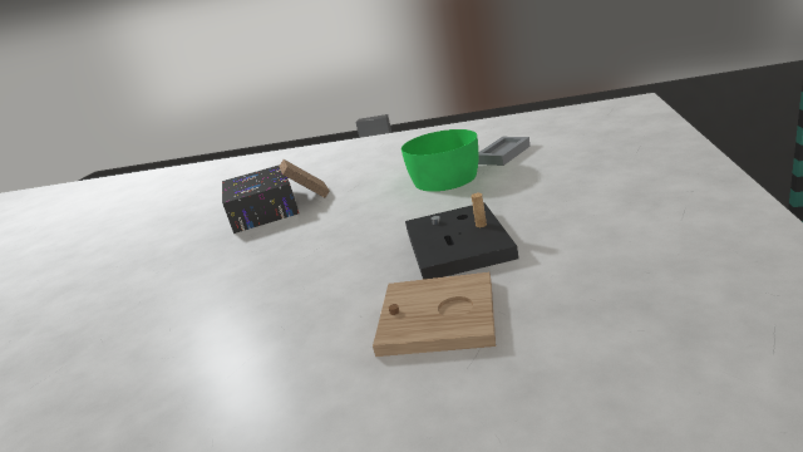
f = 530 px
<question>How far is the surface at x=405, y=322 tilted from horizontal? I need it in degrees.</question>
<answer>About 0 deg</answer>
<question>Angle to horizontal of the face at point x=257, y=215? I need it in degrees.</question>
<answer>About 90 deg</answer>
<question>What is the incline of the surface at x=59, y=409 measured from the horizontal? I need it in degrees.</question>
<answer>About 0 deg</answer>
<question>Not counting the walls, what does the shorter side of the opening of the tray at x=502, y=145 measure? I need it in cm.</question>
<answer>About 3.5 cm</answer>
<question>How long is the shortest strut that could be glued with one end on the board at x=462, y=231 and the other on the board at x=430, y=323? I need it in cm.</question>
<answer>About 1.6 cm</answer>
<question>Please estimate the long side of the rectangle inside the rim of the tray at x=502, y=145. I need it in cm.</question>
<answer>About 7.5 cm</answer>
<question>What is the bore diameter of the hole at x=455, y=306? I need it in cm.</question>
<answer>About 3.5 cm</answer>
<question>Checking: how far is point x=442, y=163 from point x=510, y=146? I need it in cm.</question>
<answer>About 18.7 cm</answer>
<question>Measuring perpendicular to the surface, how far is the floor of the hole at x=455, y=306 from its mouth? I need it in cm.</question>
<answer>About 0.5 cm</answer>
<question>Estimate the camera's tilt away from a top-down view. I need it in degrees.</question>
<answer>About 66 deg</answer>
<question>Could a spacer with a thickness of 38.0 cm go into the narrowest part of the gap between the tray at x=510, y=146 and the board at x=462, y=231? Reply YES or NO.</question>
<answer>NO</answer>
